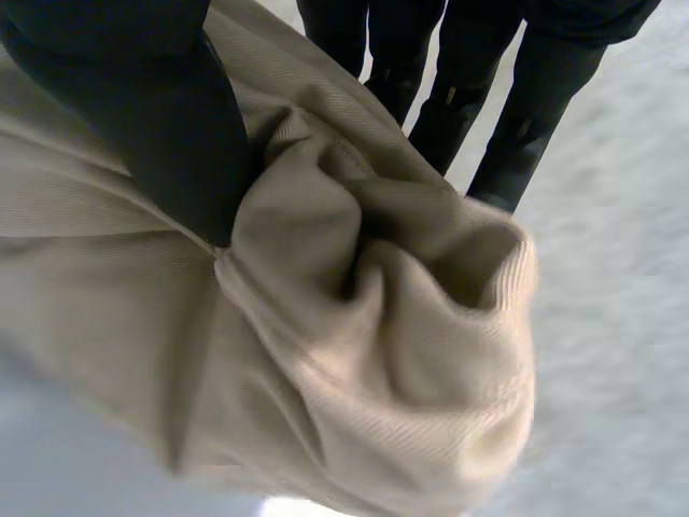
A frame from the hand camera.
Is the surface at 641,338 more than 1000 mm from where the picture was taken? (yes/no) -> no
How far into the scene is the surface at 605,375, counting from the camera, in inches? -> Roughly 20.0 in from the viewpoint.
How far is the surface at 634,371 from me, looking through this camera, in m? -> Depth: 0.502 m.
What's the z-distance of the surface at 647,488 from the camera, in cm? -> It's 48.8 cm away.
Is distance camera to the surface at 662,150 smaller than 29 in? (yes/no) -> yes
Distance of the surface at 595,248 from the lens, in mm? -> The depth is 524 mm.
